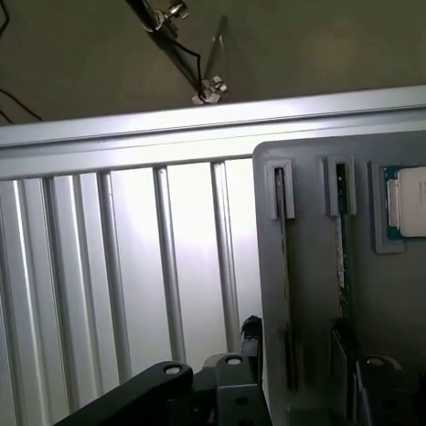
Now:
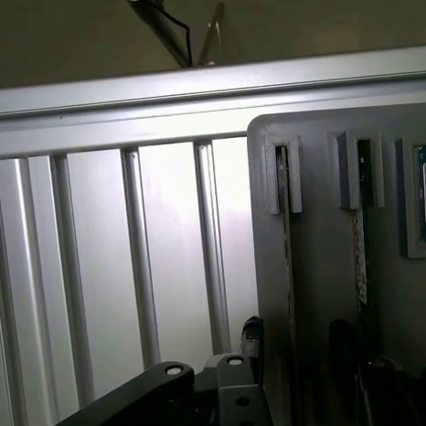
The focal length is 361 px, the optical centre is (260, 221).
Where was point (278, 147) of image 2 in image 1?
[276, 169]
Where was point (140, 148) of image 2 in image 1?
[168, 167]
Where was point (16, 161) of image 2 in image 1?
[70, 177]
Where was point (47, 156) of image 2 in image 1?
[94, 173]
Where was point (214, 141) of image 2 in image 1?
[226, 161]
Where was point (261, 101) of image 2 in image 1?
[263, 130]
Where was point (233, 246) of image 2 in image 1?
[241, 244]
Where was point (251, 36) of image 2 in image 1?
[252, 47]
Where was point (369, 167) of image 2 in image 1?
[345, 184]
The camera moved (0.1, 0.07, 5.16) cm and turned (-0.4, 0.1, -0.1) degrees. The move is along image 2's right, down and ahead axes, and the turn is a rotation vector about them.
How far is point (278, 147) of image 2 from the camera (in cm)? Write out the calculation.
Match in image 1: (276, 169)
Lens distortion: small
With the camera's turn undone = (276, 169) rotated by (0.4, -0.1, 0.1) degrees = (275, 166)
Parallax in y = 166 - 147 = 19 px
Pixels from centre = 166 - 221 = -55 px
Depth = (focal length × move down - pixels from centre × move ahead) / parallax = (361 × 0.07 - (-55) × 5.16) / 19 = (25.27 - (-283.8)) / 19 = 309.07 / 19 = 16.3 cm
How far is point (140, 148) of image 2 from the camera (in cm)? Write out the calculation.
Match in image 1: (168, 167)
Lens distortion: small
With the camera's turn undone = (168, 167) rotated by (0.4, -0.1, 0.1) degrees = (167, 164)
Parallax in x = 167 - 140 = 27 px
Pixels from centre = 167 - 260 = -93 px
Depth = (focal length × move right - pixels from centre × move ahead) / parallax = (361 × 0.1 - (-93) × 5.16) / 27 = (36.1 - (-479.88)) / 27 = 515.98 / 27 = 19.1 cm
